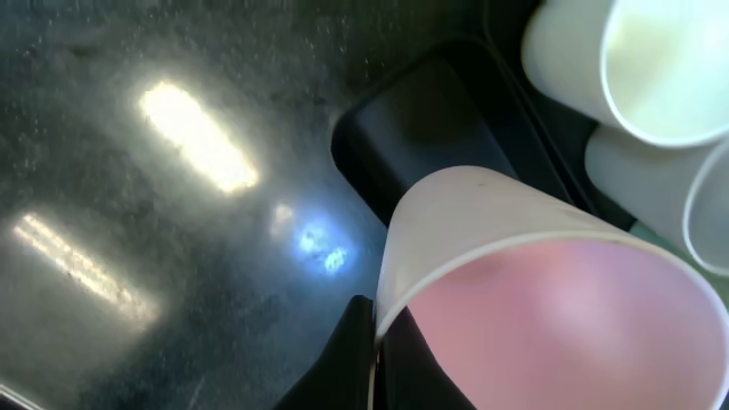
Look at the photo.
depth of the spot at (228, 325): 24.6 cm.
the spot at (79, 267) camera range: 22.1 cm.
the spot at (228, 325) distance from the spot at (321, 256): 8.0 cm.
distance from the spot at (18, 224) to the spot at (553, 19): 29.6 cm.
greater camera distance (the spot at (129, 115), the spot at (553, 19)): The spot at (129, 115).
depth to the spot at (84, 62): 18.6 cm.
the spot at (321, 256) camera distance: 23.6 cm.
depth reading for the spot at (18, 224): 20.8 cm.
